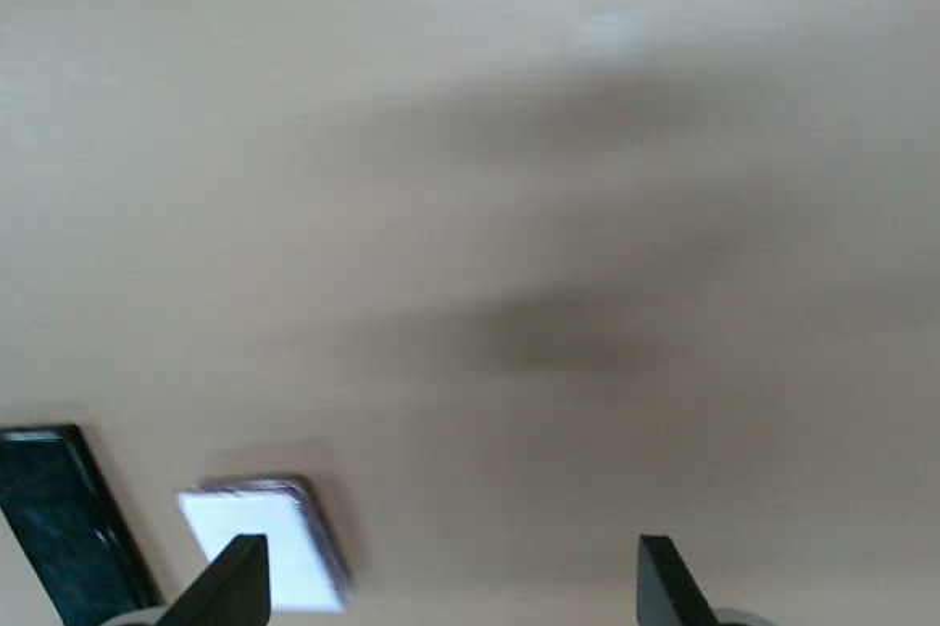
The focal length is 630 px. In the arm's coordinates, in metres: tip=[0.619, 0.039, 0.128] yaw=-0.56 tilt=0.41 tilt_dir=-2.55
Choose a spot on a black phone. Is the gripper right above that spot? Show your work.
Black phone: at (42, 475)
Spot straight below the gripper: (520, 320)
Offset right in the image ≈ -0.282 m
Offset up in the image ≈ -0.114 m
Image right, in the arm's axes = (cos(yaw), sin(yaw)) = (cos(-0.56), sin(-0.56)) = (0.847, -0.531)
Image up, in the arm's axes = (-sin(yaw), cos(yaw)) = (0.531, 0.847)
Move = offset right × image right + offset up × image up = -0.282 × (0.847, -0.531) + (-0.114) × (0.531, 0.847) = (-0.299, 0.053) m
Goal = tip + move = (0.619, 0.039) + (-0.299, 0.053) = (0.320, 0.092) m
Length of the move = √((-0.299)² + 0.053²) = 0.304 m
Lined up (within 0.02 m)? 0.304 ≥ 0.02, so no
